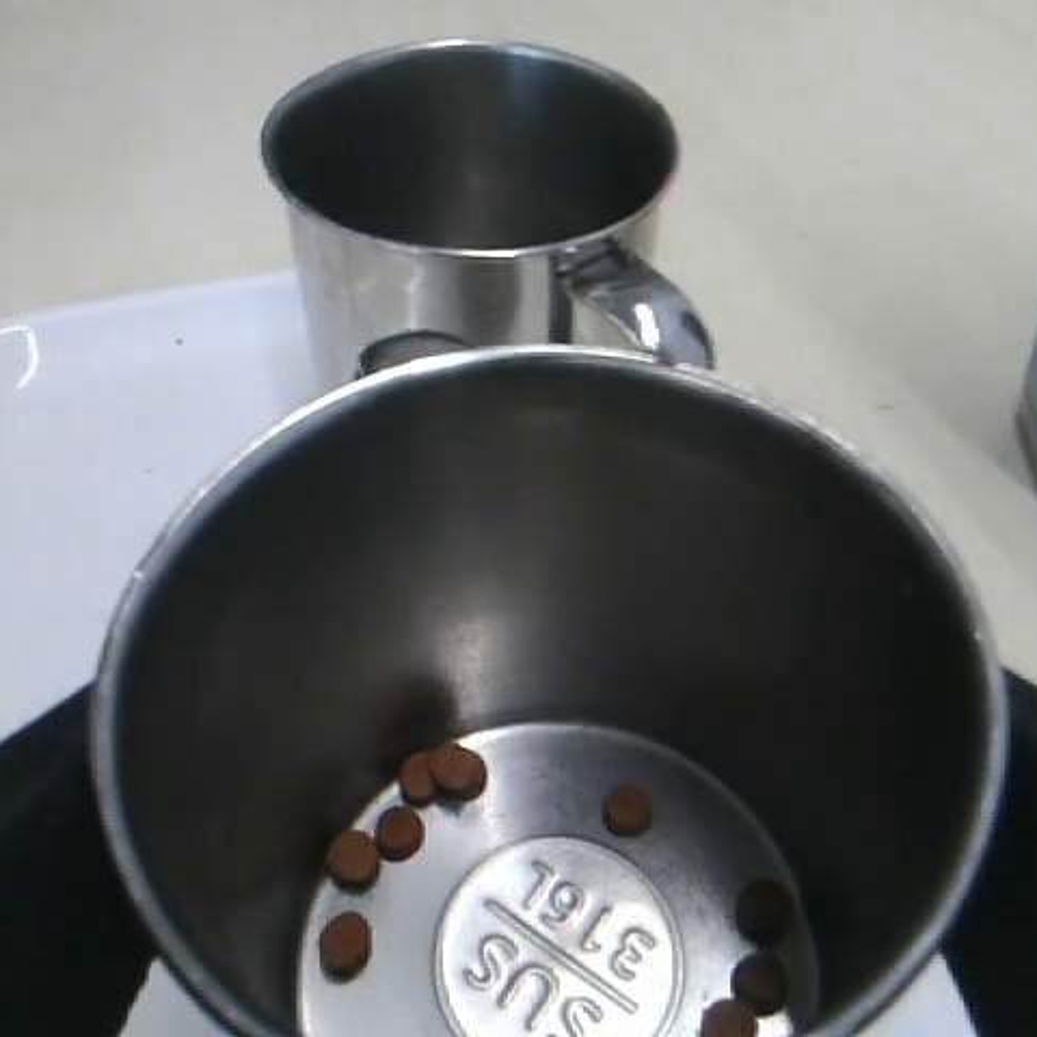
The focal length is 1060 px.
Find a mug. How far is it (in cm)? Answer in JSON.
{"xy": [474, 184], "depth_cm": 26.2}
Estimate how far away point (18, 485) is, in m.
0.264
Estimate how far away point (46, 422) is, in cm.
28.1
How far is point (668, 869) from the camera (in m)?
0.070
